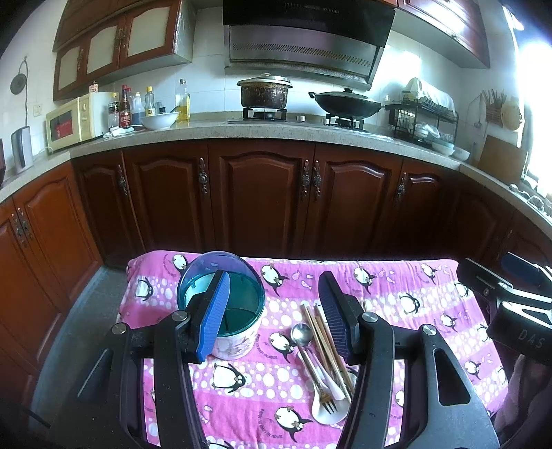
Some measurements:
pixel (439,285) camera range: 392 mm
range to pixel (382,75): 970 mm
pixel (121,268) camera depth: 1047 mm
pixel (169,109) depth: 1085 mm
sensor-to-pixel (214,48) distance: 912 mm
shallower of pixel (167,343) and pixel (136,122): pixel (167,343)
